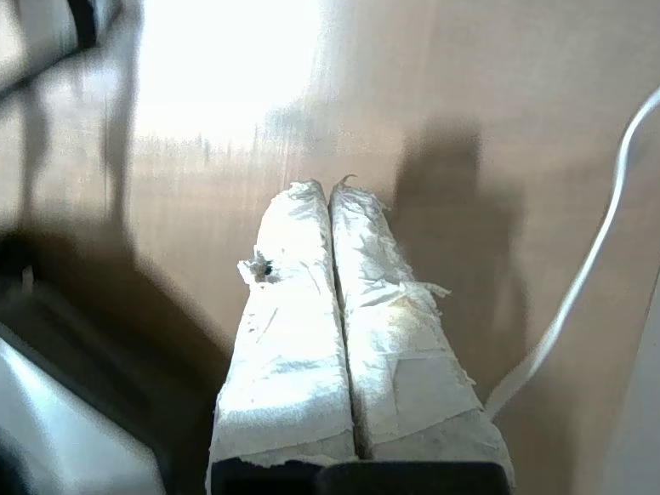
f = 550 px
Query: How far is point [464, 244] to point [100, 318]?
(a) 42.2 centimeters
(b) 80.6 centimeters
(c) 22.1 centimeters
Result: a
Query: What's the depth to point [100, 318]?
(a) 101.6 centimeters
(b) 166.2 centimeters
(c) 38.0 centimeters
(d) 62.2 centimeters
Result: d
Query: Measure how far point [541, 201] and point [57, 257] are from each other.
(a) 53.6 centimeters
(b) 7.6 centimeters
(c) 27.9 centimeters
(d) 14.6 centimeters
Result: a
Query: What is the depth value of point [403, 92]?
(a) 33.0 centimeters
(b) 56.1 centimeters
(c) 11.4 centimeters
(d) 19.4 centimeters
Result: b
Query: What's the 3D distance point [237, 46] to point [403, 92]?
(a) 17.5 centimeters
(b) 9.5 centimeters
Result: a
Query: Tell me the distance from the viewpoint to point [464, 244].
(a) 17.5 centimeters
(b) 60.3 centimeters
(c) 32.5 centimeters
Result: b
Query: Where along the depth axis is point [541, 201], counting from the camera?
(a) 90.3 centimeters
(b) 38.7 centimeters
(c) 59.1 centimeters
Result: c
